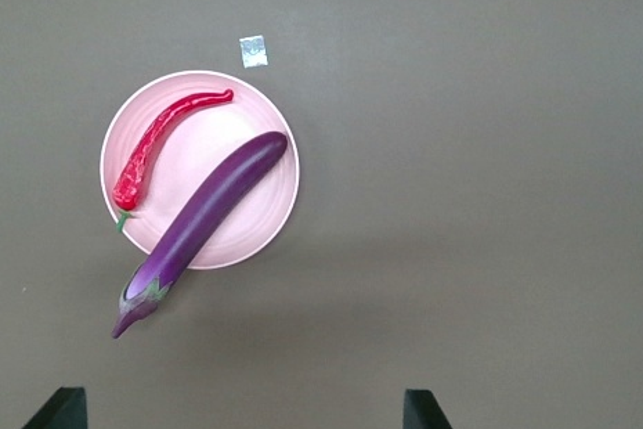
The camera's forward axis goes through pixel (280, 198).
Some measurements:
Operator: Estimate the offset from the camera to the purple eggplant in centimetres, expressed along x right, y down, z forward.
Robot: (-3.5, -2.9, 51.0)
Operator: Can you work out the 3D position of the red chili relative to the camera? Please use x right, y down, z forward and give the numbers in centimetres.
Robot: (-14.7, -0.9, 52.3)
